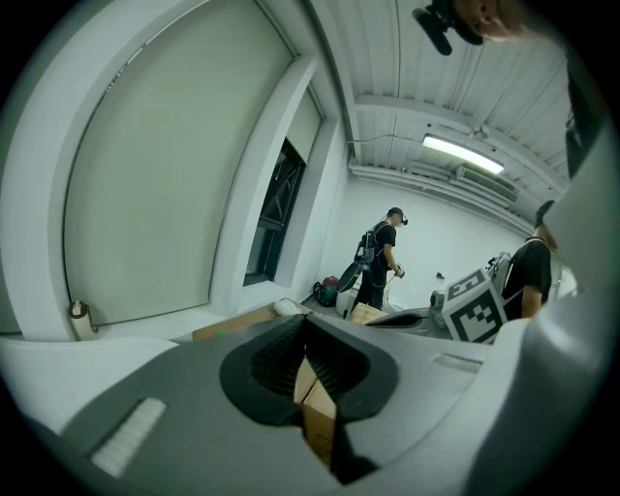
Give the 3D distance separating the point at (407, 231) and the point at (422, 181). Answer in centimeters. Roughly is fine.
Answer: 97 centimeters
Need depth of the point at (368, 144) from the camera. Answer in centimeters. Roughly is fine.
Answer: 215 centimeters
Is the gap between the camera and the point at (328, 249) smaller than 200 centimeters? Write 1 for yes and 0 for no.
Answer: 0
